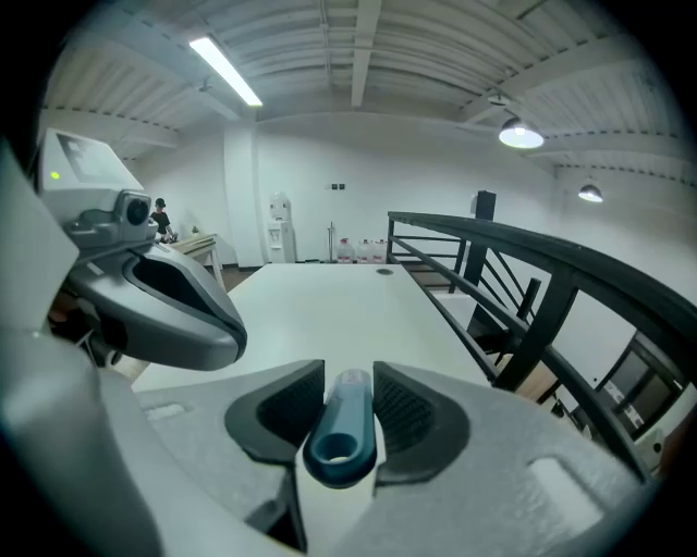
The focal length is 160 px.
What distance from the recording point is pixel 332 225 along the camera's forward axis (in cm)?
270.3

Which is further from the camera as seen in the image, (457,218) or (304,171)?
(304,171)

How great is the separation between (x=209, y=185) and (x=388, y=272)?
3597mm

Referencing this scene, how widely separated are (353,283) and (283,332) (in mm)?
275

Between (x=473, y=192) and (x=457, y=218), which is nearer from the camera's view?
(x=457, y=218)

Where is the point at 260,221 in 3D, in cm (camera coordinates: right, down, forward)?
(-156.0, -103.0, 256.4)

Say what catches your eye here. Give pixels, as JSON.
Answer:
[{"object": "utility knife", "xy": [339, 431]}]

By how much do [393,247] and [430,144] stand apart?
1.962 meters

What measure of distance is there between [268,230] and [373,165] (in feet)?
6.458

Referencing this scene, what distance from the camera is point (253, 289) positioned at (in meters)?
0.458

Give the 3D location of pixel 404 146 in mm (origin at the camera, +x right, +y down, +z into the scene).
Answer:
(886, -2227, 2214)

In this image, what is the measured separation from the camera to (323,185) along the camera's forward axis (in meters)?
2.442

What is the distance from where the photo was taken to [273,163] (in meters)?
2.233

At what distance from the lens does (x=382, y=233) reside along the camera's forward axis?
2.790 m

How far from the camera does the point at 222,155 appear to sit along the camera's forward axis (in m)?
2.038

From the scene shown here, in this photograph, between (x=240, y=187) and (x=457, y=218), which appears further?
(x=240, y=187)

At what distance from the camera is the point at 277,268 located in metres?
0.618

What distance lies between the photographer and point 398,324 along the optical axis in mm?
349
